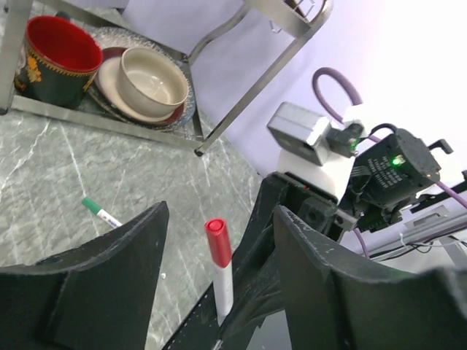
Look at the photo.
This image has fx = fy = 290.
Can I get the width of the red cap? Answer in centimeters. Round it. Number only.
1
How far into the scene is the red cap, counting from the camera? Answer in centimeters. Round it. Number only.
16
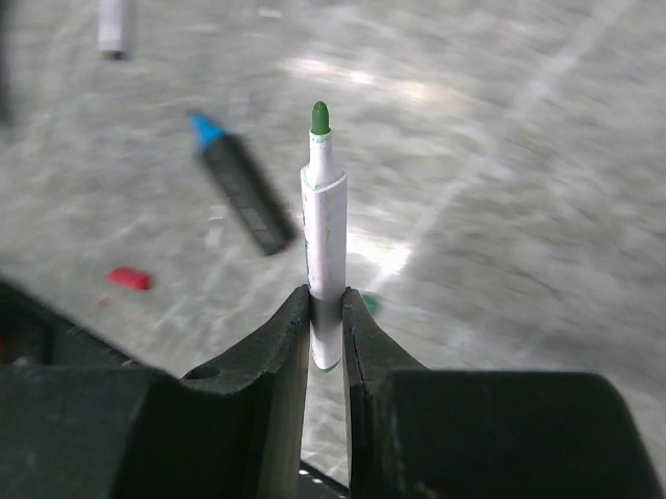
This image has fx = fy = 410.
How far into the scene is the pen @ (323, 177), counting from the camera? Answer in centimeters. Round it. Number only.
10
